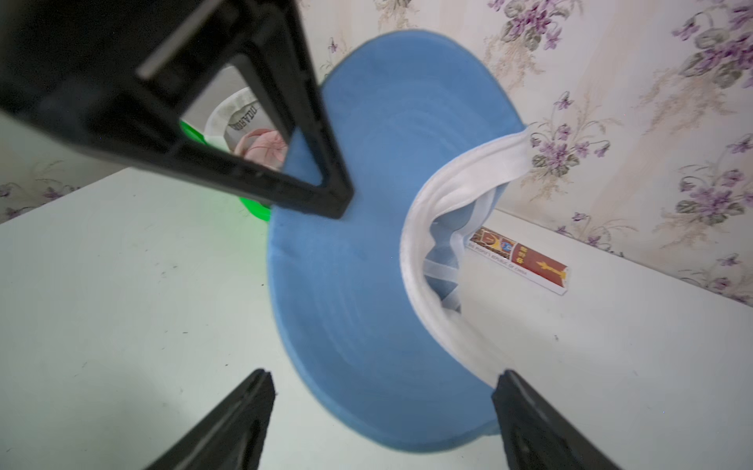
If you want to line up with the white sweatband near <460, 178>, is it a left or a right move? right
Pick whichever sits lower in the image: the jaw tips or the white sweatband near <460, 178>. the jaw tips
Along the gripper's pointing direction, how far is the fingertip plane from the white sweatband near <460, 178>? 0.079 m
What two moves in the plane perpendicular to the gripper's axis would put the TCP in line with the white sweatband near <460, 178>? right by 0.043 m; up by 0.049 m
